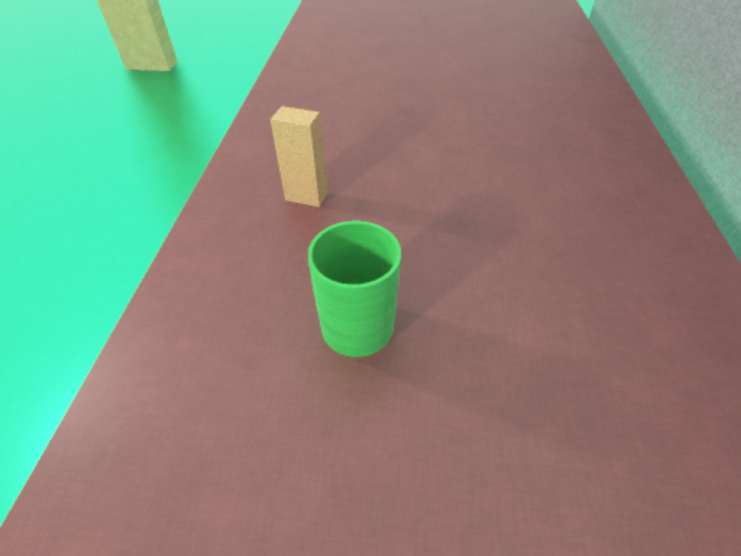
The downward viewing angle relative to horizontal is 49°.
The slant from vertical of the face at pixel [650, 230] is 90°.
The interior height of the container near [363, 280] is 104 mm.
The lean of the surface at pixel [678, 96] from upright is 0°.
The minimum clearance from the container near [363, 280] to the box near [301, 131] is 158 mm.
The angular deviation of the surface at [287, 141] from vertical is 0°.
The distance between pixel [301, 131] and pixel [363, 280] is 191 mm.
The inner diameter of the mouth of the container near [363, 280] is 73 mm.
